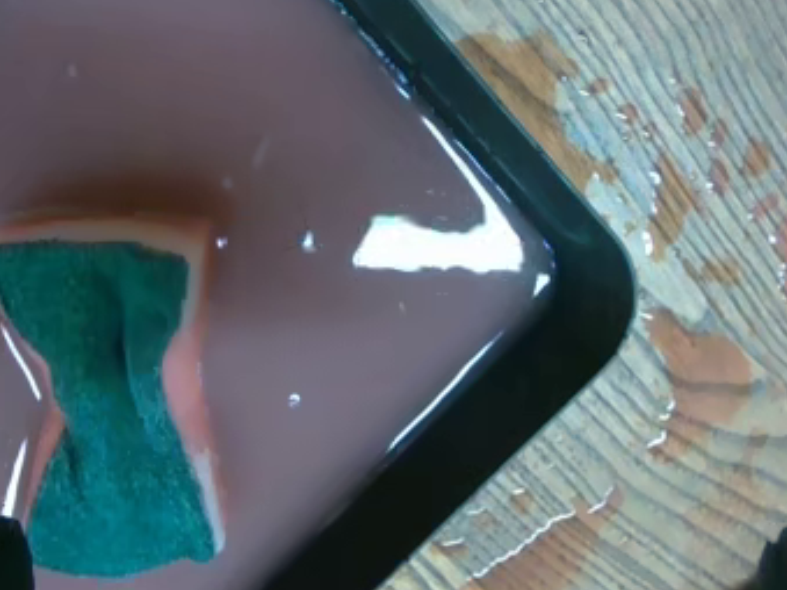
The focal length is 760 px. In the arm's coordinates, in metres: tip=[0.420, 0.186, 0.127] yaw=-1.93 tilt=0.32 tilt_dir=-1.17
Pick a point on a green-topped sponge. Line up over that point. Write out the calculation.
Green-topped sponge: pixel (105, 407)
Where the gripper would land: (289, 307)
Gap right in the image ≈ -0.048 m
Gap up in the image ≈ -0.017 m
Image right, in the arm's axes = (cos(yaw), sin(yaw)) = (cos(-1.93), sin(-1.93)) = (-0.352, -0.936)
Image up, in the arm's axes = (-sin(yaw), cos(yaw)) = (0.936, -0.352)
Move = gap right · image right + gap up · image up = -0.048 · (-0.352, -0.936) + (-0.017) · (0.936, -0.352) = (0.001, 0.051) m
Goal = tip + move = (0.420, 0.186) + (0.001, 0.051) = (0.421, 0.237) m
Length of the move = √(0.001² + 0.051²) = 0.051 m
Lined up already (within 0.02 m)? 0.051 ≥ 0.02, so no
